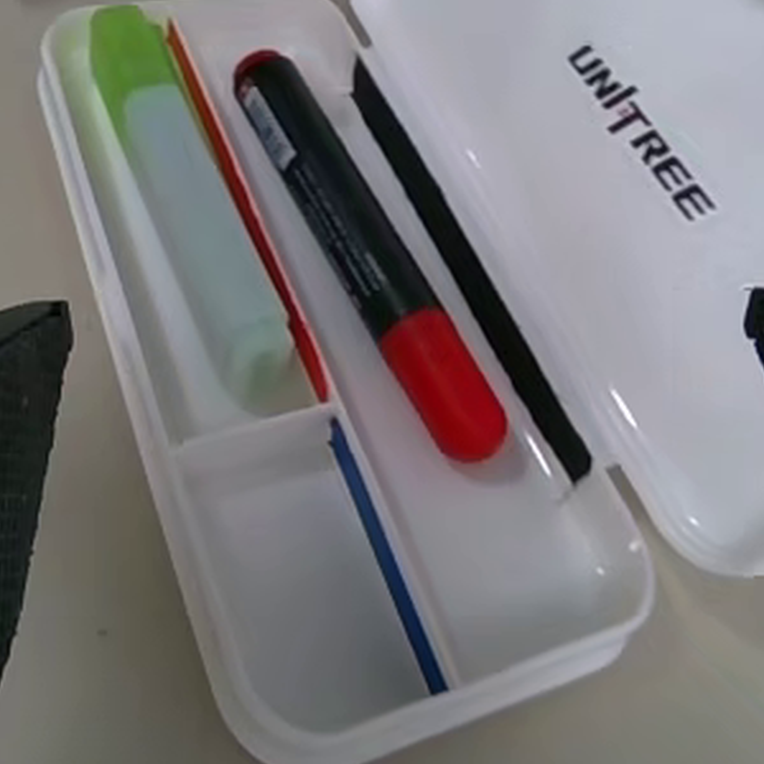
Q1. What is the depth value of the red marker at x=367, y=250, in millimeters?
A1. approximately 242 mm

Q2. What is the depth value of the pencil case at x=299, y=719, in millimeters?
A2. approximately 192 mm

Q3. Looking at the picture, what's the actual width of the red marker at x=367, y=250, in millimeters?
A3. approximately 17 mm

